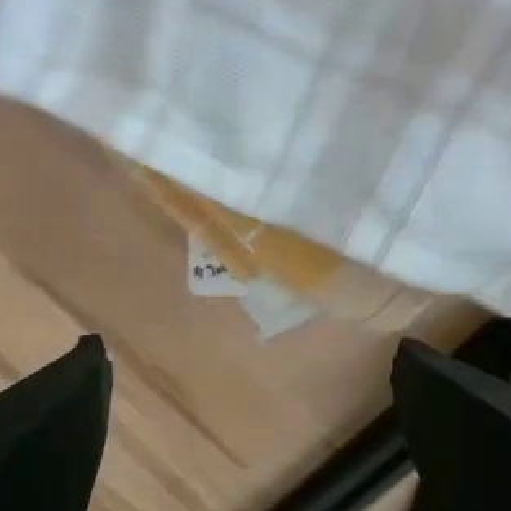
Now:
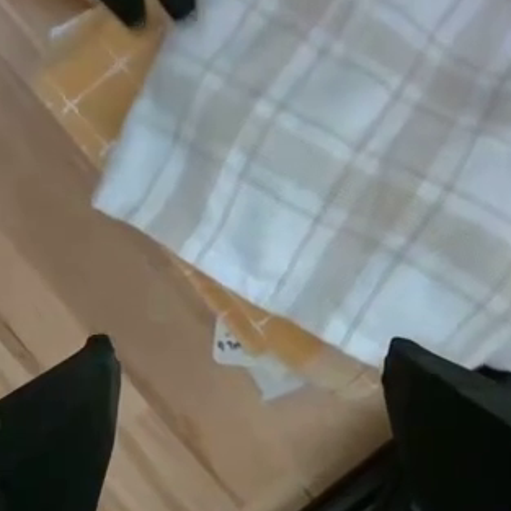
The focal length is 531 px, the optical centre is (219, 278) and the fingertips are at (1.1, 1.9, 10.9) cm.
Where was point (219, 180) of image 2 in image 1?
[160, 14]
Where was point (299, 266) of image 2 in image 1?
[300, 144]
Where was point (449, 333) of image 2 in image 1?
out of view
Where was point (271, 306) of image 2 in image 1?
[262, 210]
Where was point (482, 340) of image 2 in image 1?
out of view
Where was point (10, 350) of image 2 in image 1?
out of view
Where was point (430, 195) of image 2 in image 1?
out of view
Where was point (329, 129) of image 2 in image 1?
out of view
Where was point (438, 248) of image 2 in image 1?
out of view
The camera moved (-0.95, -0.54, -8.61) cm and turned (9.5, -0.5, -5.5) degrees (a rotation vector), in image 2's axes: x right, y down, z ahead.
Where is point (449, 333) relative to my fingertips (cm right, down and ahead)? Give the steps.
In image 1: out of view, so can't triangulate
Depth ≈ 23.0 cm
Right of the camera = (x - centre x) * depth / focal length = (449 - 219) * 23.0 / 531 = 10.0 cm
Down from the camera = (y - centre y) * depth / focal length = (333 - 278) * 23.0 / 531 = 2.4 cm
Offset = (right, down, depth) - fingertips = (10.0, 2.4, 23.0) - (1.1, 1.9, 10.9) = (8.9, 0.5, 12.1) cm
Between the fingers? no
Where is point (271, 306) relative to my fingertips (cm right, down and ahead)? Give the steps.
In image 1: (262, 210)
Lens distortion: small
Without the rotation = (262, 210) rotated by (-9.5, 0.5, 5.5) degrees = (268, 303)
Parallax in x = 268 - 271 = -3 px, too small to triangulate
Depth ≈ 24.6 cm
Right of the camera = (x - centre x) * depth / focal length = (271 - 219) * 24.6 / 531 = 2.4 cm
Down from the camera = (y - centre y) * depth / focal length = (306 - 278) * 24.6 / 531 = 1.3 cm
Offset = (right, down, depth) - fingertips = (2.4, 1.3, 24.6) - (1.1, 1.9, 10.9) = (1.3, -0.6, 13.7) cm
Between the fingers? no
